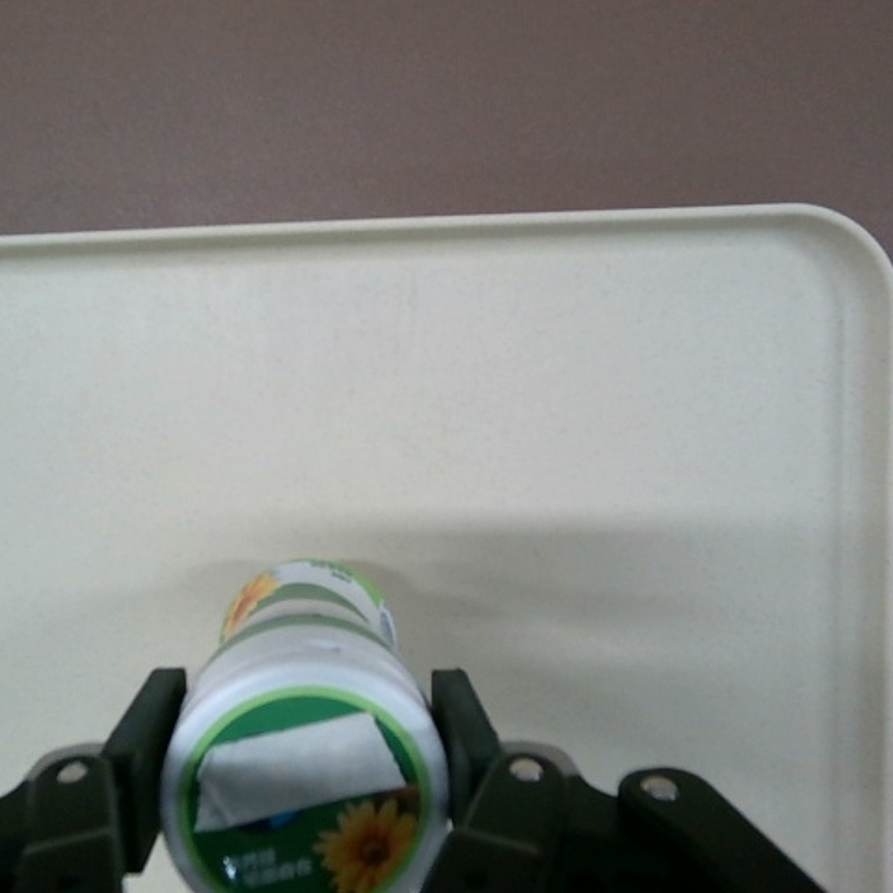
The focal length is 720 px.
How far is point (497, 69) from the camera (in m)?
0.231
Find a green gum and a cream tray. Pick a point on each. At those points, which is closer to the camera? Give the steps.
Green gum: pixel (304, 745), depth: about 12.4 cm
Cream tray: pixel (592, 410), depth: about 23.5 cm
Depths: 12.4 < 23.5
Answer: green gum
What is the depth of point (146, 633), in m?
0.244
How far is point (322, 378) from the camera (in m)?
0.237
